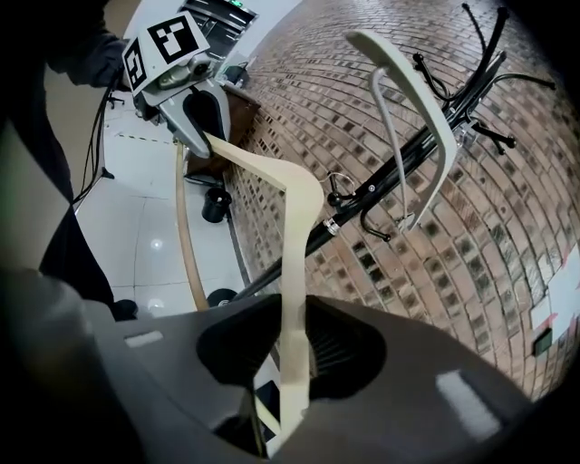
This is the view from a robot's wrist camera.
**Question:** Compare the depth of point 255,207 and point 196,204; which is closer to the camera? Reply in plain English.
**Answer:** Point 255,207, I think.

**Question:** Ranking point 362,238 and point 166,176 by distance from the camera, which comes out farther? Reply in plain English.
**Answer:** Point 166,176.

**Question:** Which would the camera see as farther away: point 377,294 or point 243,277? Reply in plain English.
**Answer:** It would be point 243,277.

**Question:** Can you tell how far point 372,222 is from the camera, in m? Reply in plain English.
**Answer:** Looks like 0.450 meters.

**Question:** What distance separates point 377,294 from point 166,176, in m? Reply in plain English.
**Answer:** 2.037 meters

